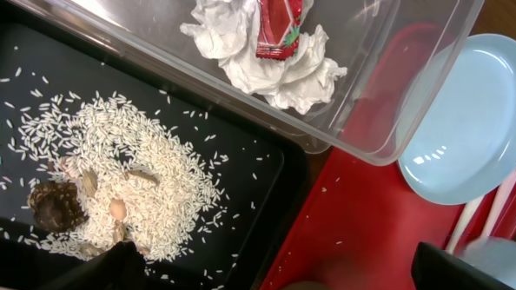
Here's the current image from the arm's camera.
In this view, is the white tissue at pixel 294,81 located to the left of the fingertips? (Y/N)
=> N
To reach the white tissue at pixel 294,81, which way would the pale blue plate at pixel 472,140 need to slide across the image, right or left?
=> left
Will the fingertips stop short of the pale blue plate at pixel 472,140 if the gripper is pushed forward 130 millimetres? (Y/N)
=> Y
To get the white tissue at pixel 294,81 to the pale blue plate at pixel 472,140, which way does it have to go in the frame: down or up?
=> down
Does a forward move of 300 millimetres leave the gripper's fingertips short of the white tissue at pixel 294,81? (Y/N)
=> N
